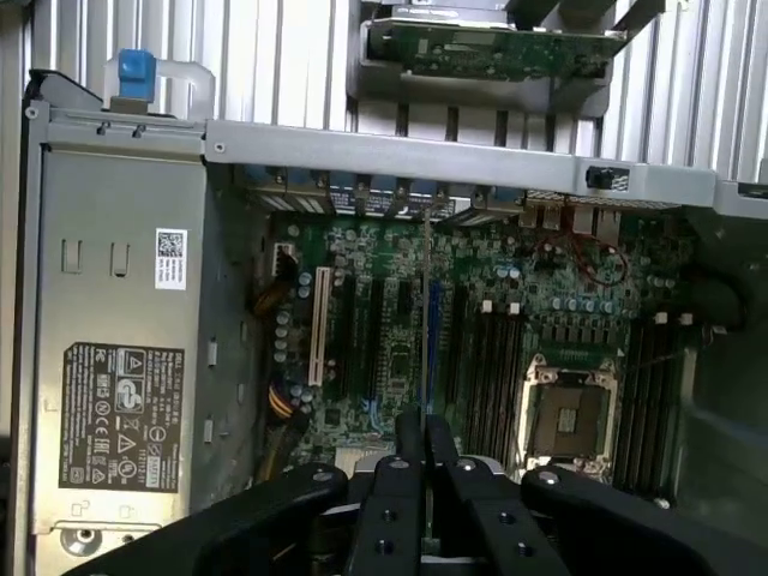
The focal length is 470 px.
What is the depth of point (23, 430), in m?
0.20
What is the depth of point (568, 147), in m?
0.38
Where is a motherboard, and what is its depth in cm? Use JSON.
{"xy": [534, 303], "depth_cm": 36.4}
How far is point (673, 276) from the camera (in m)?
0.37
